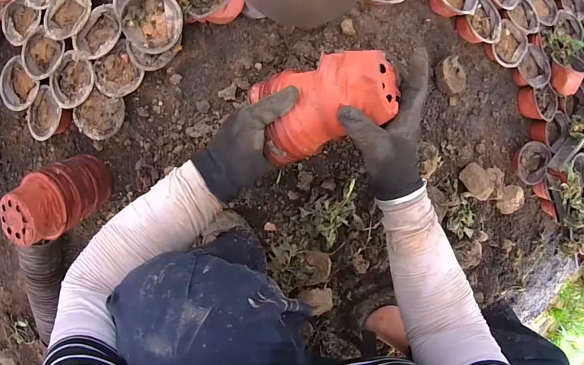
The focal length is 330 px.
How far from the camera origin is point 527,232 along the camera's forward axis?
71.0cm

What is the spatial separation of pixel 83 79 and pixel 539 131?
0.959 meters

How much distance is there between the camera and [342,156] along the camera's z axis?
524 millimetres

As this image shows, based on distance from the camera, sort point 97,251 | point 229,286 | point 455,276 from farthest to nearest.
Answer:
point 455,276 > point 97,251 > point 229,286

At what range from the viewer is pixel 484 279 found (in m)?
0.624

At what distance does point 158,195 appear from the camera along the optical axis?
1.041ft

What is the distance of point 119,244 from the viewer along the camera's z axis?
289 mm

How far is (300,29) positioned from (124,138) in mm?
373

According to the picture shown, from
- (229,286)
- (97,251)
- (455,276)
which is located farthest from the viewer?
(455,276)

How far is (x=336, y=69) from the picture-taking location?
313 millimetres

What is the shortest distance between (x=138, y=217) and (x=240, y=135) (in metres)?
0.134

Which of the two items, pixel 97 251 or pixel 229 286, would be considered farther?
pixel 97 251

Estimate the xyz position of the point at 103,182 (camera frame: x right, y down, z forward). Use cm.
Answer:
(-34.8, 0.9, 53.8)

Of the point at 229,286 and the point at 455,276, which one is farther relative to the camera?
the point at 455,276

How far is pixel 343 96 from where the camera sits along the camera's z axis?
0.309m

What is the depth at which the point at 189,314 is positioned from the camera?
194mm

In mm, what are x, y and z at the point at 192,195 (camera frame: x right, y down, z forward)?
(-100, 14, 321)

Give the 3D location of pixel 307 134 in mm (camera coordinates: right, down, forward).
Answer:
(17, -50, 346)

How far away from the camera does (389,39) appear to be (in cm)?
54.9

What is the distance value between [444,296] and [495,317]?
0.199 metres

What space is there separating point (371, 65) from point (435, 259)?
0.221 meters

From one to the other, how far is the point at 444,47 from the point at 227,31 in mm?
415
